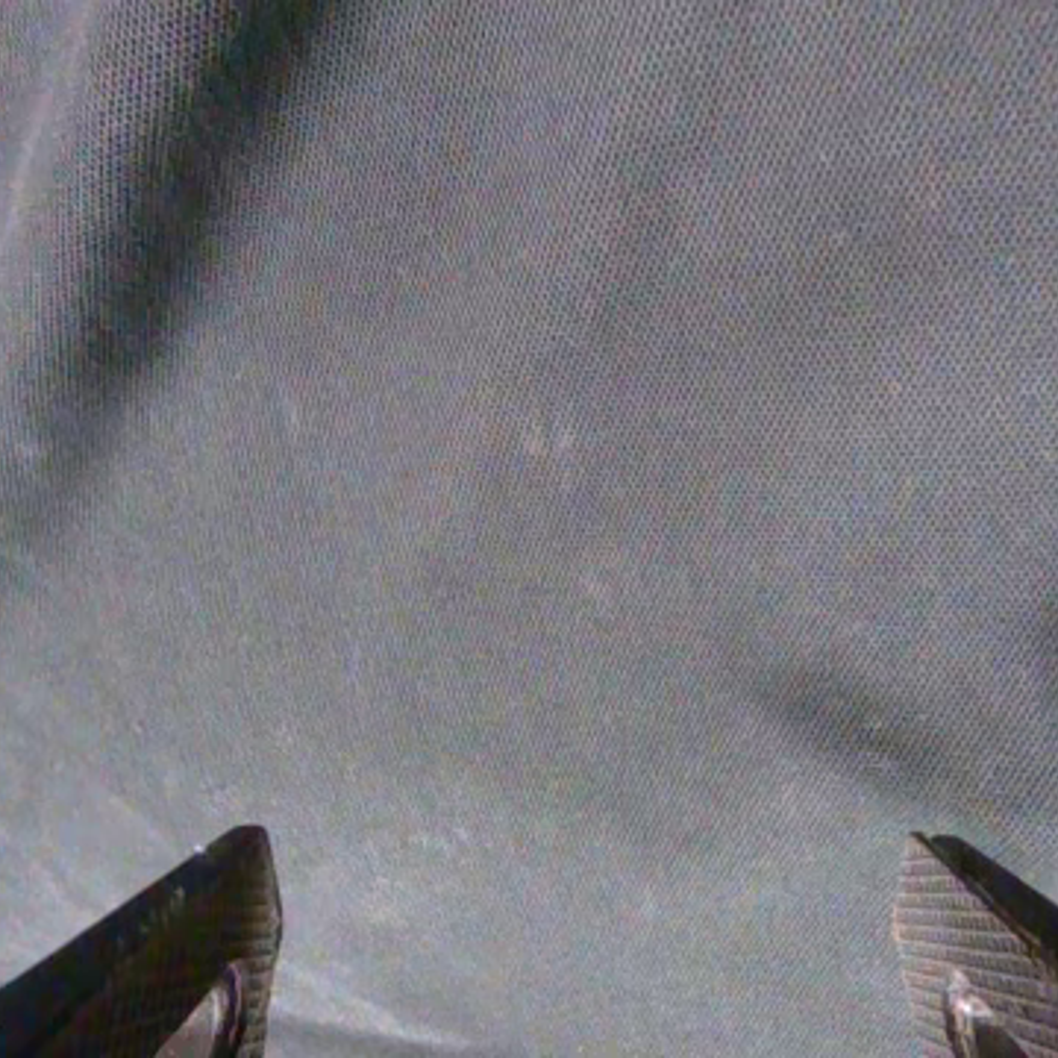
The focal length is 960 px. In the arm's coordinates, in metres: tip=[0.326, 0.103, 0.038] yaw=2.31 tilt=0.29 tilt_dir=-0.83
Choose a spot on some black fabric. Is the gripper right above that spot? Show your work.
Black fabric: at (595, 454)
Spot straight below the gripper: (706, 630)
Gap right in the picture ≈ -0.017 m
Gap up in the picture ≈ 0.025 m
Picture right, in the arm's axes = (cos(yaw), sin(yaw)) = (cos(2.31), sin(2.31)) = (-0.674, 0.739)
Picture up, in the arm's axes = (-sin(yaw), cos(yaw)) = (-0.739, -0.674)
Move = gap right × picture right + gap up × picture up = -0.017 × (-0.674, 0.739) + 0.025 × (-0.739, -0.674) = (-0.007, -0.029) m
Target = tip + move = (0.326, 0.103) + (-0.007, -0.029) = (0.319, 0.074) m
Distance to move = √((-0.007)² + (-0.029)²) = 0.030 m
Lined up (within 0.02 m)? 0.030 ≥ 0.02, so no
